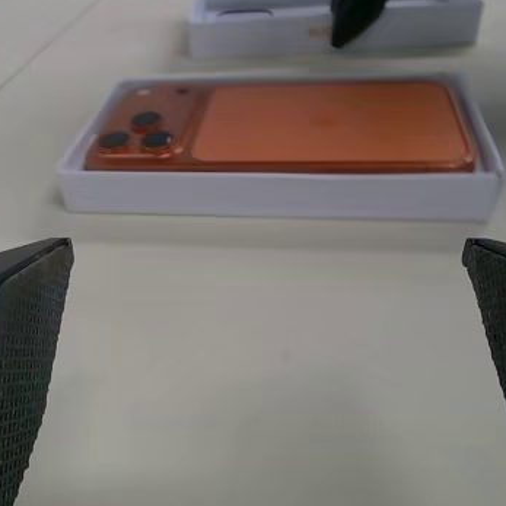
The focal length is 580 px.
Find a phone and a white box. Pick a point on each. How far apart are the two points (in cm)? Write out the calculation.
Phone: at (321, 124), depth ≈ 25.1 cm
White box: at (444, 196), depth ≈ 21.7 cm
Gap across the image ≈ 5.1 cm
Depth gap = 25.1 − 21.7 = 3.4 cm
Total distance = √(gap across the image² + depth gap²) = √(5.1² + 3.4²) = 6.1 cm
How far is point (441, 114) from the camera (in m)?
0.248
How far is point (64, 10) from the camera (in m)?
0.496
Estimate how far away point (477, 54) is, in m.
0.341
